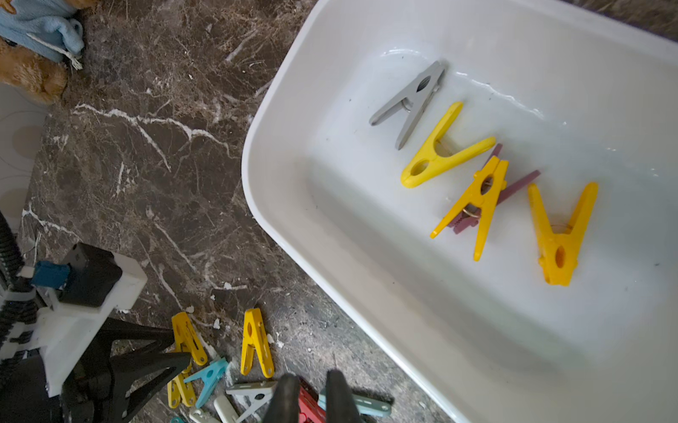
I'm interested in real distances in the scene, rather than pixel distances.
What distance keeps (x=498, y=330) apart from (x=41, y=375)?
31.5cm

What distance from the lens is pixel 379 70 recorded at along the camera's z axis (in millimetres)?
225

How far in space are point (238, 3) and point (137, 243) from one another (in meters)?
0.270

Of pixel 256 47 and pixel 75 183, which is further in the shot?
pixel 75 183

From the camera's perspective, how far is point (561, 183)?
18.3 cm

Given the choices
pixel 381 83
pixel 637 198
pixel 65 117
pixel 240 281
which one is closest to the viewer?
pixel 637 198

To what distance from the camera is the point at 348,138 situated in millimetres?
231

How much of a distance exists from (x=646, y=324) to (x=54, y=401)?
0.368 metres

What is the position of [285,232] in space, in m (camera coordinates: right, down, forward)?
(-0.035, 0.013, 0.181)

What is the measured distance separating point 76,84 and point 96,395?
1.334ft

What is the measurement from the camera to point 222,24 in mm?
287

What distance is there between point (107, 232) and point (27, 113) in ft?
0.940

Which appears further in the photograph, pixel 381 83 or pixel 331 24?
pixel 381 83

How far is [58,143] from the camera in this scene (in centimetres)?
39.3

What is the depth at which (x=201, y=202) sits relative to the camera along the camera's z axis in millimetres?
287

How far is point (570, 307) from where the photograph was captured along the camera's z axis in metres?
0.179

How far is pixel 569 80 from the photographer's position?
15.7cm

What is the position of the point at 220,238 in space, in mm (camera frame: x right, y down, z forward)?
(-119, 26, 275)

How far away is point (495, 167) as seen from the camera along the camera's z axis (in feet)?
0.569

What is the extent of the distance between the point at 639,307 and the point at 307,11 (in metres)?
0.294

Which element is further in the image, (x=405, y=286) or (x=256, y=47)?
(x=256, y=47)

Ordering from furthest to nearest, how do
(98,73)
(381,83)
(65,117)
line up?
(65,117) > (98,73) > (381,83)

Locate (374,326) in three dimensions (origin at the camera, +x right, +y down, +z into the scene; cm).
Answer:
(1.8, 5.8, 15.3)
